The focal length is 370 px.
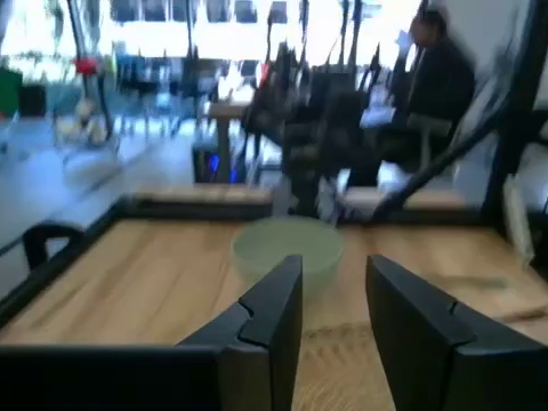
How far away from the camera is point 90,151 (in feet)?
13.498

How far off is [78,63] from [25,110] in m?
0.861

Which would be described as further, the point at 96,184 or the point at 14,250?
the point at 96,184

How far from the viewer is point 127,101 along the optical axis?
4.166m

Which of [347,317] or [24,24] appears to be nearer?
[347,317]

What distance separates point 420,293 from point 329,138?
1.556 ft

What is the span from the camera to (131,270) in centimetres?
58.2

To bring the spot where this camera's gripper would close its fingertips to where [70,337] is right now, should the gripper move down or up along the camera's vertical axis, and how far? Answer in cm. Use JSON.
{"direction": "down", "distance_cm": 13.6}

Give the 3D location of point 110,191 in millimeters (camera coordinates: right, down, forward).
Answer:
(-1338, -117, 3142)

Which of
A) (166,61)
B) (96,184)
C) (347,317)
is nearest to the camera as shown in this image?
(347,317)

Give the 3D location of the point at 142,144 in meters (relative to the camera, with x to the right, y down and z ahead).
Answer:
(-1.525, -0.712, 4.437)

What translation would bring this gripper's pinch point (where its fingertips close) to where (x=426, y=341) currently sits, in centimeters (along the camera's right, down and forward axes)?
(0.9, 0.5, -4.4)

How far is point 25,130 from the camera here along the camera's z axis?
4344mm

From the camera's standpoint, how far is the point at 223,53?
3879 mm

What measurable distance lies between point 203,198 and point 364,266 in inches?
15.28

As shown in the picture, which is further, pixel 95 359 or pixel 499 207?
pixel 499 207

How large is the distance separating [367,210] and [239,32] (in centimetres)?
358.8

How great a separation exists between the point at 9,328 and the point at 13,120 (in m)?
4.795

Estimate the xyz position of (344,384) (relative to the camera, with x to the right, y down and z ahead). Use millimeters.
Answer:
(72, 183, 371)

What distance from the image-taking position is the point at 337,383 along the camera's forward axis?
37.3cm

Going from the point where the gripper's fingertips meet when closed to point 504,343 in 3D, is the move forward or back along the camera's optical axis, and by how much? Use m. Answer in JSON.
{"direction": "back", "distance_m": 0.053}

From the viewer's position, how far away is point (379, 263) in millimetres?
97

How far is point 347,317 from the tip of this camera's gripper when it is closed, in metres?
0.390

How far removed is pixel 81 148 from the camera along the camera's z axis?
418.8cm

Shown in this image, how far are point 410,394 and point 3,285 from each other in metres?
2.374

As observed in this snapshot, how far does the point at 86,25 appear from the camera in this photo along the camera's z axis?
3981 millimetres

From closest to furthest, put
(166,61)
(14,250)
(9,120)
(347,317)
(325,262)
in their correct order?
(347,317) → (325,262) → (14,250) → (166,61) → (9,120)
